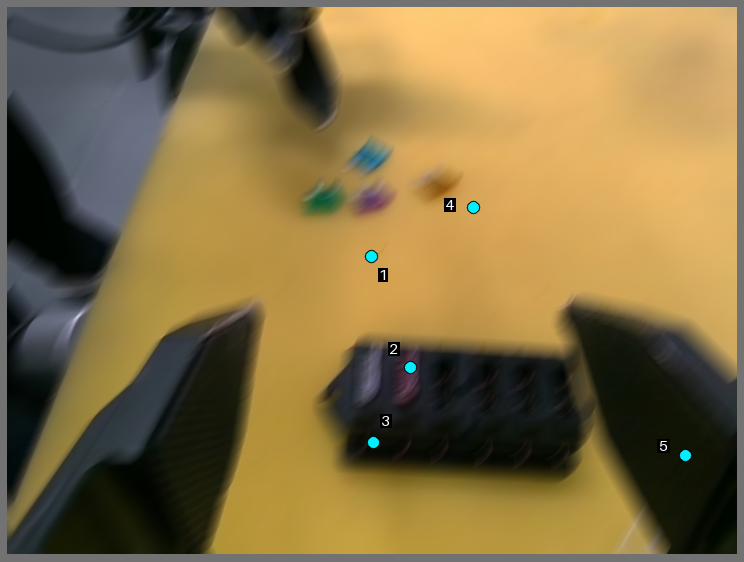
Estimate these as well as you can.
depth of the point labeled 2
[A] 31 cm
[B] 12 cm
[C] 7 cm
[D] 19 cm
D
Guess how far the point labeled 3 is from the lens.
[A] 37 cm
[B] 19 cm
B
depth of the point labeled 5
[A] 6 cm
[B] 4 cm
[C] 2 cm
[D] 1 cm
A
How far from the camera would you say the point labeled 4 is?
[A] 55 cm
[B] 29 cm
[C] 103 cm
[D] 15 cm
B
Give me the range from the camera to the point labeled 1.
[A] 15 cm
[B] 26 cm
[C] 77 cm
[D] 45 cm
B
